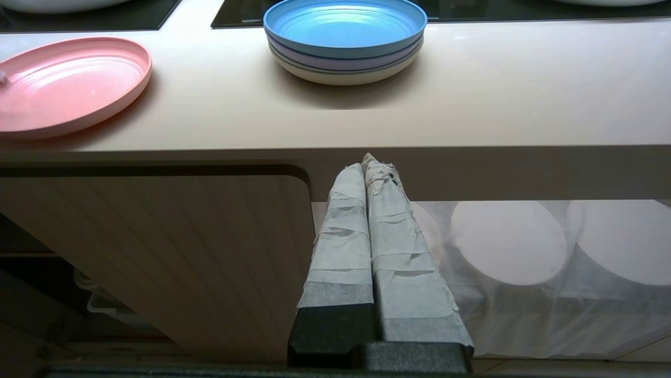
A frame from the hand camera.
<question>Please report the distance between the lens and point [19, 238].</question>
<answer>Depth: 0.731 meters.</answer>
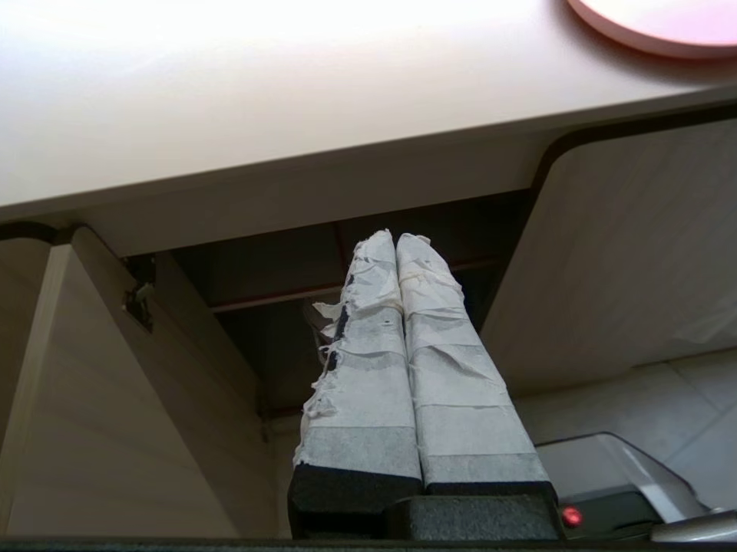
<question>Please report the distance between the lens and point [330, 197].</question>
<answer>Depth: 0.416 meters.</answer>
